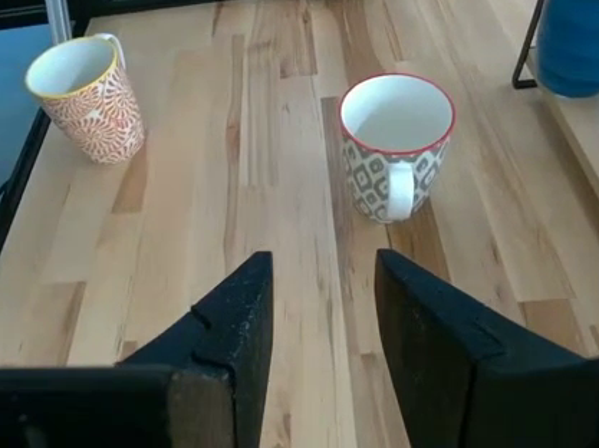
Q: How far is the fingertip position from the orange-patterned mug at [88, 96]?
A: 36.6 centimetres
